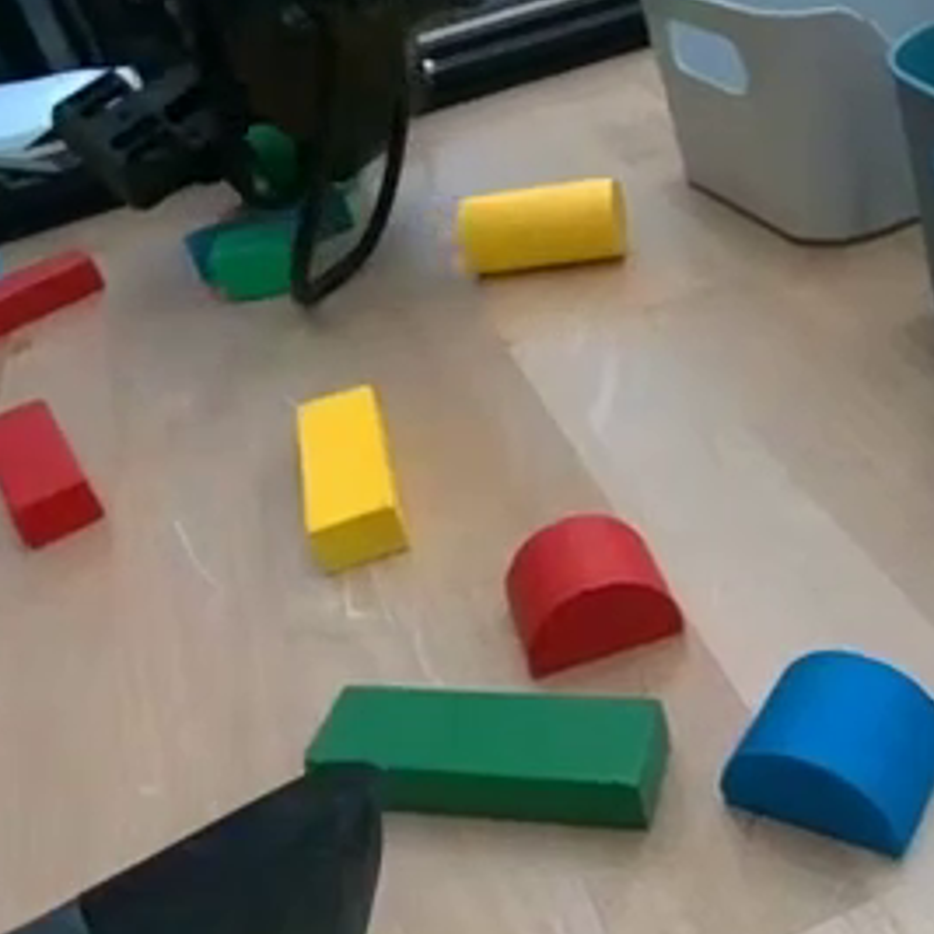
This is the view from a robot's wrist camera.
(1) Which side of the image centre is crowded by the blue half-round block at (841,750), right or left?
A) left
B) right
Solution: B
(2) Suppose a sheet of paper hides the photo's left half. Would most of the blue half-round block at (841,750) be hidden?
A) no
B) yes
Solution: A
